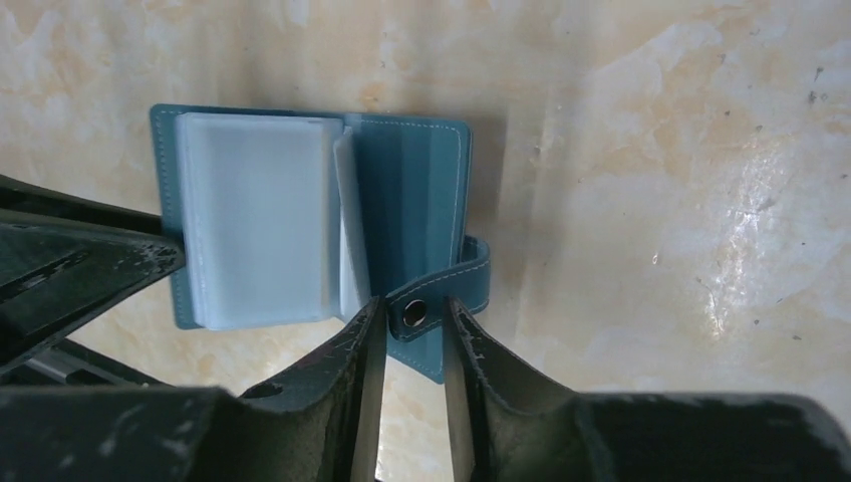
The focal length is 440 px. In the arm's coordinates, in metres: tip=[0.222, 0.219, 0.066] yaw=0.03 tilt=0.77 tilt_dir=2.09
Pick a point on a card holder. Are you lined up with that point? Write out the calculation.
Card holder: at (391, 206)
Going straight down, the gripper lands at: (414, 303)
Offset right in the picture ≈ -0.027 m
Offset up in the picture ≈ 0.029 m
Picture right, in the arm's axes = (cos(yaw), sin(yaw)) = (cos(0.03), sin(0.03)) = (1.000, 0.030)
Picture up, in the arm's axes = (-sin(yaw), cos(yaw)) = (-0.030, 1.000)
Move = offset right · picture right + offset up · picture up = -0.027 · (1.000, 0.030) + 0.029 · (-0.030, 1.000) = (-0.028, 0.028) m
New position = tip + move = (0.222, 0.219) + (-0.028, 0.028) = (0.194, 0.247) m
Distance to move = √((-0.028)² + 0.028²) = 0.040 m
Lined up (within 0.02 m)? 0.040 ≥ 0.02, so no
